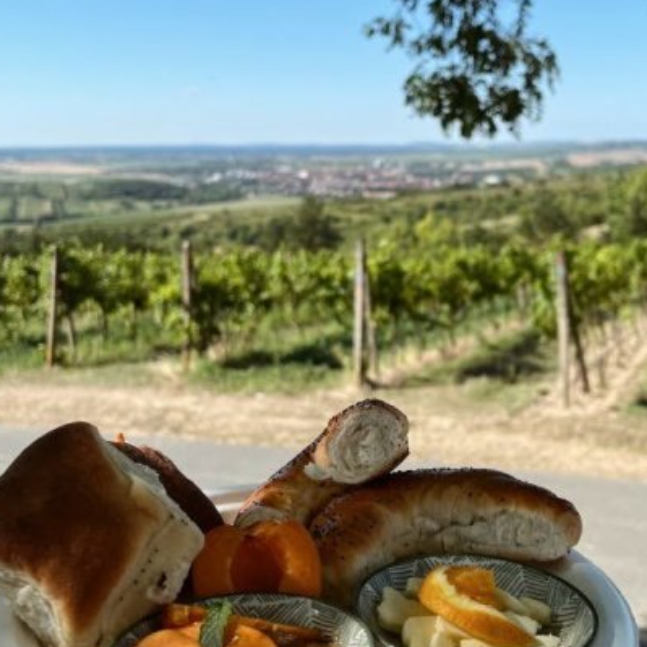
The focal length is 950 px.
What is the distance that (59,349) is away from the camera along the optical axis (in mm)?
14489

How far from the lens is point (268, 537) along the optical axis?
4.39 feet

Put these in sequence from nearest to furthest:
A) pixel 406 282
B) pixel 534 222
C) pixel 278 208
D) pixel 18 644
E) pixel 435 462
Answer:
pixel 18 644, pixel 435 462, pixel 406 282, pixel 278 208, pixel 534 222

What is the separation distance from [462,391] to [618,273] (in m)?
4.91

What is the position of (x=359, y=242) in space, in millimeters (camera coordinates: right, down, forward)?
(429, -973, 11360)

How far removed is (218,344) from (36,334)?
459 cm

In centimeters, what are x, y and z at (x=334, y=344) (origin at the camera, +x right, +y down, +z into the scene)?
(18, 32, 1449)

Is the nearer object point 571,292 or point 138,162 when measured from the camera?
point 571,292

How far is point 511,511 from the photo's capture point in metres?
1.46

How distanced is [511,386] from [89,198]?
14.3m

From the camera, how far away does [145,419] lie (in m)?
9.78

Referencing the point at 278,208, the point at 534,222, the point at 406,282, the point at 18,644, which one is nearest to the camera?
the point at 18,644

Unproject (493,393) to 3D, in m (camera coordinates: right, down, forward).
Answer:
(1.96, 0.80, 10.91)

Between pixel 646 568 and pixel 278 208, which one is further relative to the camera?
pixel 278 208

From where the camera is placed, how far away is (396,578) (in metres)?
1.34

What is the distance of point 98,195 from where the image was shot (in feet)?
78.9

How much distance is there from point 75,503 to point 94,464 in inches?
2.1

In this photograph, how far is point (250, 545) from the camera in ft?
4.40

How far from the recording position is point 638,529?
6.25 meters

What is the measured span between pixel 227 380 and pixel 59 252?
4186 mm

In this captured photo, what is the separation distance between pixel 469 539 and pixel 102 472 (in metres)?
0.56

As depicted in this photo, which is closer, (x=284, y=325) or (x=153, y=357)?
(x=153, y=357)

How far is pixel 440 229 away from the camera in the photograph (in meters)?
29.2
